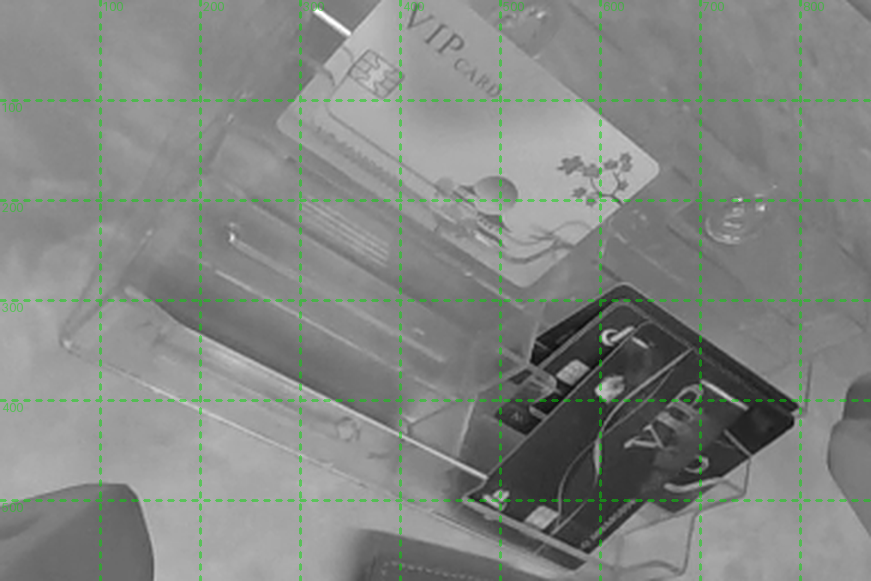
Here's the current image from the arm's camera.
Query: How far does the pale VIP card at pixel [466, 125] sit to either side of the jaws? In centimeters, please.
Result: 1.9cm left
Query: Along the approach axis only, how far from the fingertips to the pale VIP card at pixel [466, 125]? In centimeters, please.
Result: 14.1cm
